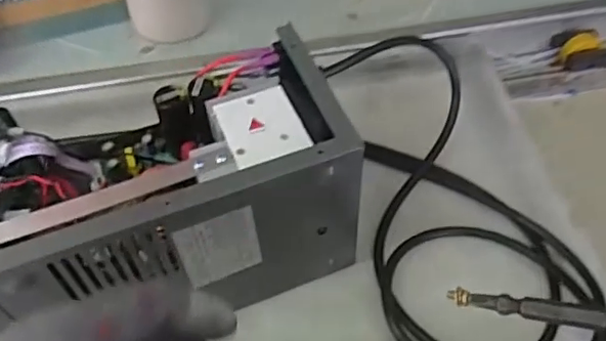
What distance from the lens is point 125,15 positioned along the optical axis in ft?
2.284

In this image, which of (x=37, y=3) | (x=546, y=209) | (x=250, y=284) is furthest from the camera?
(x=37, y=3)

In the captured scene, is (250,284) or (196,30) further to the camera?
(196,30)

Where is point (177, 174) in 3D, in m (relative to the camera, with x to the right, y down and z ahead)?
(-0.082, 0.003, 0.381)

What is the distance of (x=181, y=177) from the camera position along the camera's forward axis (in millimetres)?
380

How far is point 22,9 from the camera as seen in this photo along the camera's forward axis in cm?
65.1

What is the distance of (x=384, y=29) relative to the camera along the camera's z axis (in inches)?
26.33

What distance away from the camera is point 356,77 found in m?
0.638

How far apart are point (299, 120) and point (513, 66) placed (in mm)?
407

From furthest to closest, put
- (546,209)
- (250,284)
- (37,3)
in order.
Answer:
(37,3) > (546,209) > (250,284)

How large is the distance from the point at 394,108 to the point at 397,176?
0.346 feet

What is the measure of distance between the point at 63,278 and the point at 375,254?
0.249 meters

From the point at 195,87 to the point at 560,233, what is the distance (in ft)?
1.083

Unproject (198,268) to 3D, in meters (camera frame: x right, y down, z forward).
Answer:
(-0.072, 0.067, 0.402)

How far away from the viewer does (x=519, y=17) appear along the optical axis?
2.243 ft

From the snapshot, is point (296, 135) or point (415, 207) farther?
point (415, 207)

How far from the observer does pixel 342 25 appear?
687 millimetres

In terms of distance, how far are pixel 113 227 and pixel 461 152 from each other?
35.6cm

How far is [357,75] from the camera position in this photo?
2.096 feet

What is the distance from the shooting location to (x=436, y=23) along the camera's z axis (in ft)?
2.207

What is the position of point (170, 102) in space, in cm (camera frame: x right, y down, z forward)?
(-9.7, -5.0, 42.8)

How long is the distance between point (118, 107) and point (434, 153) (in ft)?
1.134

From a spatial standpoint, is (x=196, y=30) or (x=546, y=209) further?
(x=196, y=30)
